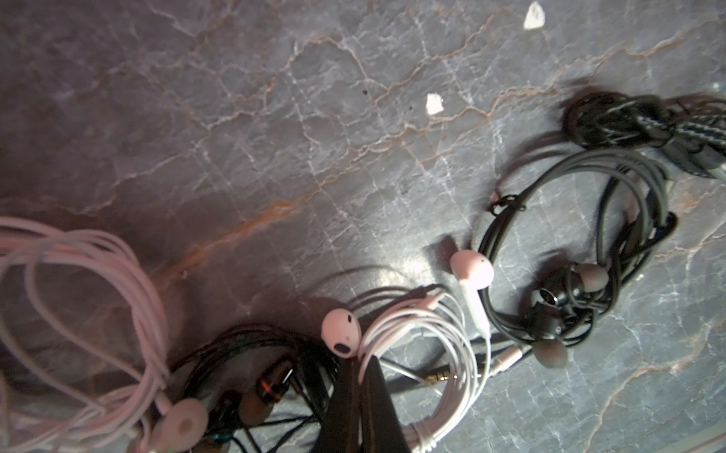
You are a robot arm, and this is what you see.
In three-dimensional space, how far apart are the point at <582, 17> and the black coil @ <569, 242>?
8.5 cm
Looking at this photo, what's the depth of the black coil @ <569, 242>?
11.7 cm
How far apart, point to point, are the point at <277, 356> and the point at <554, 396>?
14.5 cm
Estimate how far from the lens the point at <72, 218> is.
8.2 cm
